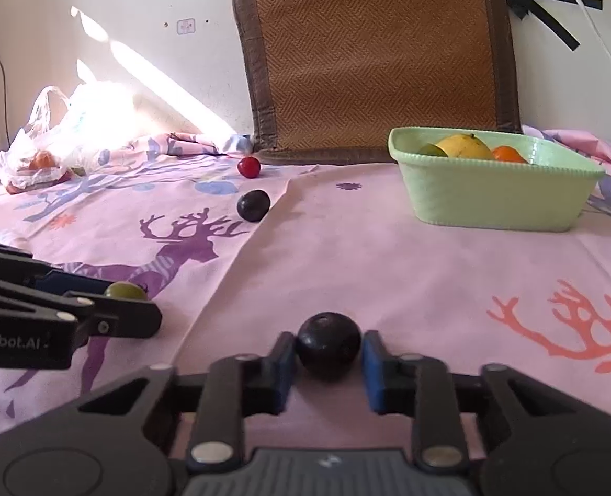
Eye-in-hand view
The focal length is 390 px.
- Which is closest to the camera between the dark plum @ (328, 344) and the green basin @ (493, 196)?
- The dark plum.
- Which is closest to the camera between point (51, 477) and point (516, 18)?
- Point (51, 477).
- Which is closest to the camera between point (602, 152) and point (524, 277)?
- Point (524, 277).
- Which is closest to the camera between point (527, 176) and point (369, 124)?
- Point (527, 176).
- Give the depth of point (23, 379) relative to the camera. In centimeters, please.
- Approximately 15.2 cm.
